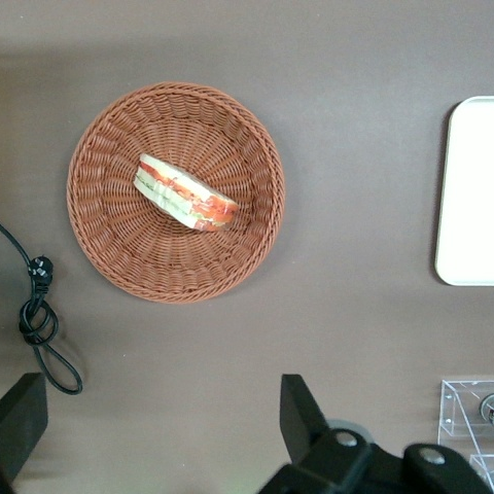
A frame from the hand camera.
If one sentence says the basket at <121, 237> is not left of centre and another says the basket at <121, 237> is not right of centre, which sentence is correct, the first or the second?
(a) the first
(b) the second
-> b
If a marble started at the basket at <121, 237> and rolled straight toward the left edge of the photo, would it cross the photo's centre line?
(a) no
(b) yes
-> a
